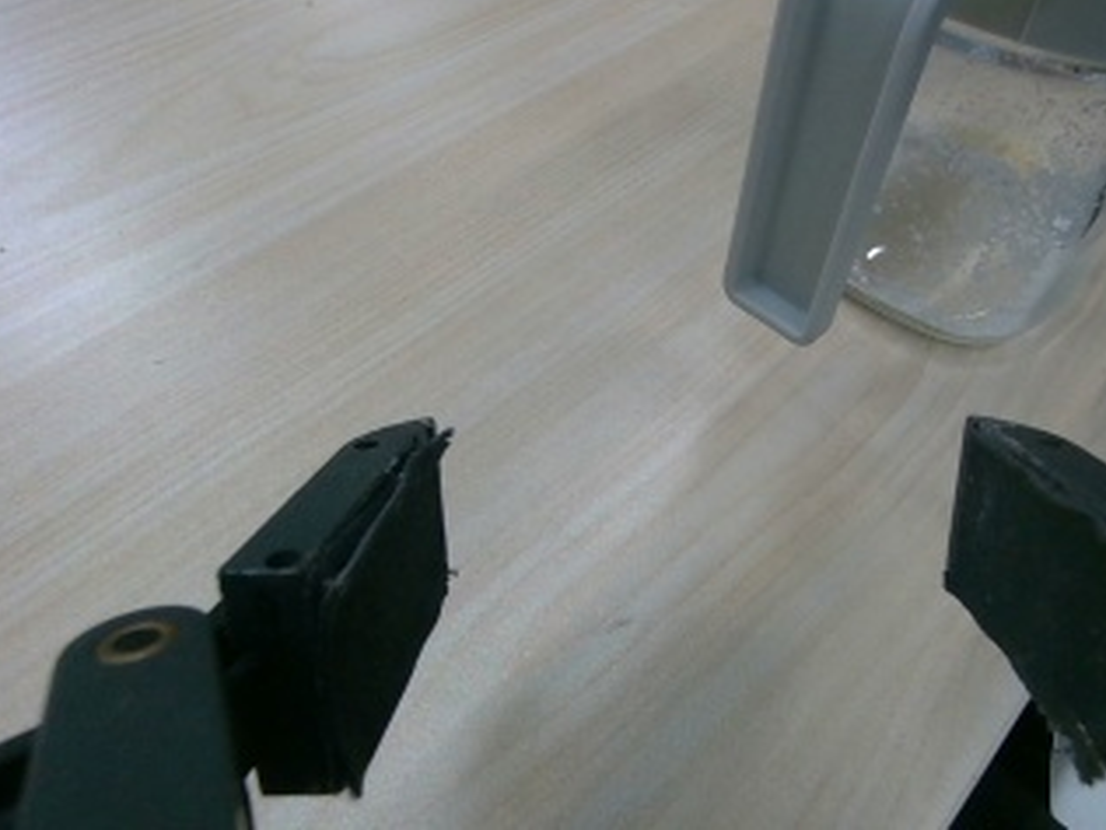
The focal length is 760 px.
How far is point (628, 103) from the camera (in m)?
0.227
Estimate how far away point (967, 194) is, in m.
0.144
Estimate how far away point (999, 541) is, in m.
0.087
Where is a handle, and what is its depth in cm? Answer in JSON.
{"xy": [855, 33], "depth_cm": 10.6}
